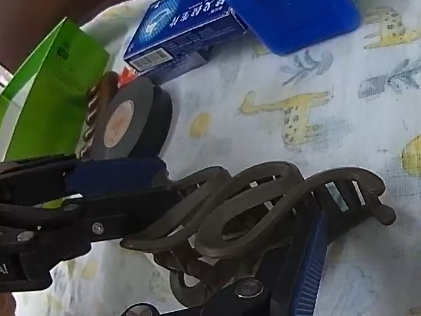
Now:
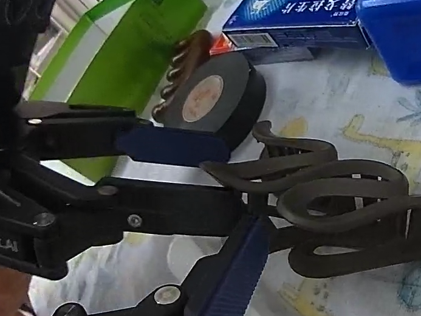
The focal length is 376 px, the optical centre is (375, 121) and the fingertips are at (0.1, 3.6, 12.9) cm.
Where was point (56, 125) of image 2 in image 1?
[9, 178]
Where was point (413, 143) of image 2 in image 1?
[299, 97]
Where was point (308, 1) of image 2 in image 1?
[190, 10]
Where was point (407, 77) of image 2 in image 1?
[283, 46]
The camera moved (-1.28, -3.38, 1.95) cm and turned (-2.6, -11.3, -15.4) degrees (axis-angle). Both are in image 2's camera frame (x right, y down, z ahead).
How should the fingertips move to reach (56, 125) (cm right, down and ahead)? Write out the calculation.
Match in image 1: (9, 178)
Lens distortion: too large to triangulate
Estimated depth ~ 12.8 cm
Right of the camera ~ -14.9 cm
Down from the camera ~ 0.2 cm
From the fingertips = (right, down, depth) - fingertips = (-14.9, 0.2, 12.8) - (0.1, 3.6, 12.9) = (-15.0, -3.4, -0.1) cm
Would the fingertips close on that exact spot? no
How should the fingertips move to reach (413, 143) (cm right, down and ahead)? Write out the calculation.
Match in image 1: (299, 97)
Lens distortion: small
With the camera's turn undone = (299, 97) rotated by (2.6, 11.3, 15.4) degrees = (384, 71)
Parallax in y = 71 - 143 = -72 px
Pixels from centre = 71 - 121 = -50 px
Depth = (focal length * move down - pixels from centre * move ahead) / parallax = (376 * (-3.38) - (-50) * 1.95) / (-72) = (-1270.88 - (-97.5)) / (-72) = -1173.38 / (-72) = 16.3 cm
Right of the camera = (x - centre x) * depth / focal length = (413 - 375) * 16.3 / 376 = 1.6 cm
Down from the camera = (y - centre y) * depth / focal length = (143 - 121) * 16.3 / 376 = 1.0 cm
From the fingertips = (right, down, depth) - fingertips = (1.6, 1.0, 16.3) - (0.1, 3.6, 12.9) = (1.5, -2.6, 3.4) cm
Would the fingertips close on that exact spot? no
